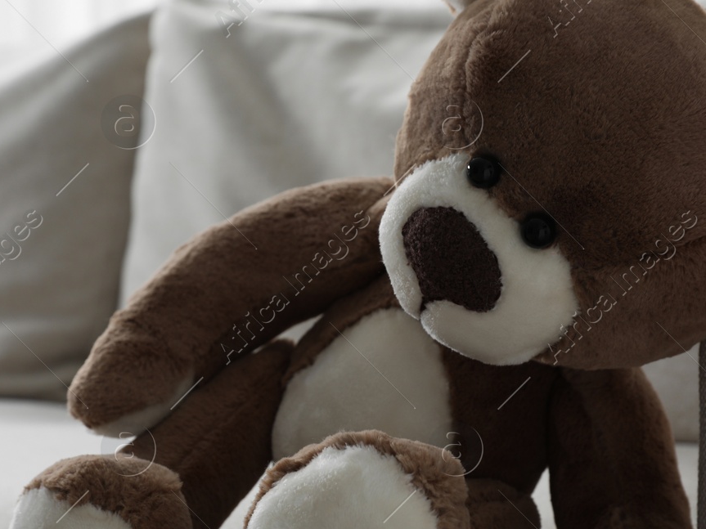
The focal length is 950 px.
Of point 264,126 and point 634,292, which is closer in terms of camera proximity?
point 634,292

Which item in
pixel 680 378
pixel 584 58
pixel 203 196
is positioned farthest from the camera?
pixel 203 196

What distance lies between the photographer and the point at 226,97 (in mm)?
1171

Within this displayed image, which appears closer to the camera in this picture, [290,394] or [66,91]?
[290,394]

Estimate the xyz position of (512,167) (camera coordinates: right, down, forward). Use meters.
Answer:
(0.09, -0.05, 0.52)

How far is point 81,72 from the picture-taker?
1.27m

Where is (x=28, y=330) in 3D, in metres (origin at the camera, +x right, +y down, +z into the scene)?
(-0.42, 0.08, 1.19)

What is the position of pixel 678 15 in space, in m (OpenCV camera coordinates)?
(0.18, -0.14, 0.54)

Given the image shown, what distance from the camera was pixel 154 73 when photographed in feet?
4.10

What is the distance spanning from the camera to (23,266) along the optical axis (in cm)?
121

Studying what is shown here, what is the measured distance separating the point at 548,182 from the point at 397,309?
16 cm

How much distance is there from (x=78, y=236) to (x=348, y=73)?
0.41 m

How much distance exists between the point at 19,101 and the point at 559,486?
0.94 m

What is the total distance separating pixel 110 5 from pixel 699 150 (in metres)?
1.80

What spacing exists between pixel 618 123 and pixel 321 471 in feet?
0.78

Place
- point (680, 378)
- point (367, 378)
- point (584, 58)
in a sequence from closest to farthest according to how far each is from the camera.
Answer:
point (584, 58) < point (367, 378) < point (680, 378)

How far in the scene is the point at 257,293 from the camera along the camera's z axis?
0.63 m

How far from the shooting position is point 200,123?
117cm

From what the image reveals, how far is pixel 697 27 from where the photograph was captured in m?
0.54

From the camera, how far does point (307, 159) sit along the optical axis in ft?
3.64

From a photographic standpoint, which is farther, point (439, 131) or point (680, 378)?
point (680, 378)

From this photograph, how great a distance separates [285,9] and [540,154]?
810 millimetres

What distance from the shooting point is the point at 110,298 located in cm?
123
